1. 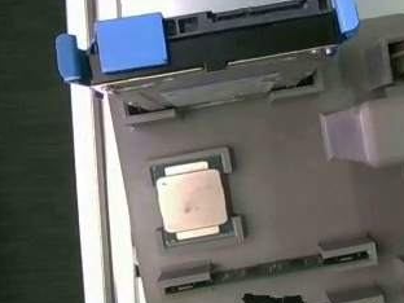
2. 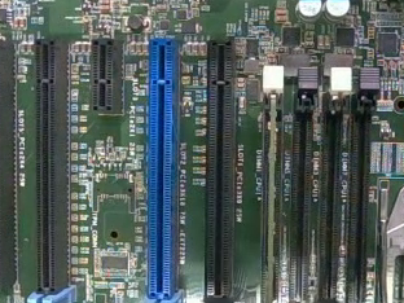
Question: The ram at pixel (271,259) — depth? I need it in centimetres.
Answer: About 18.1 centimeters.

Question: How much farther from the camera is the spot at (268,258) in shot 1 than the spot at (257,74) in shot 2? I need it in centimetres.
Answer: 16.8 centimeters.

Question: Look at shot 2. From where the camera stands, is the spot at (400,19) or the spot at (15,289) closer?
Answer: The spot at (400,19).

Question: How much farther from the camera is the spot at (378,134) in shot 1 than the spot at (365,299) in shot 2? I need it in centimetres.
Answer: 3.2 centimeters.

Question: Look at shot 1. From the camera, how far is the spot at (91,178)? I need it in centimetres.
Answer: About 36.5 centimeters.

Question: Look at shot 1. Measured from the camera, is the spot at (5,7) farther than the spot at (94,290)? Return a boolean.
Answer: True

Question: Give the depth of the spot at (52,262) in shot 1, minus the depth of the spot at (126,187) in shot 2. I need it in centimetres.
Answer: 103.8 centimeters.

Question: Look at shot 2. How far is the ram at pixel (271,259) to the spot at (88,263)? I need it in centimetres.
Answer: About 6.8 centimeters.

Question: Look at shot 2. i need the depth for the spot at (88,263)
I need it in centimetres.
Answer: About 19.4 centimeters.

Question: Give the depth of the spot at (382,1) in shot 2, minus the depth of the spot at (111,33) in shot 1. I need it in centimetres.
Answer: -2.6 centimeters.

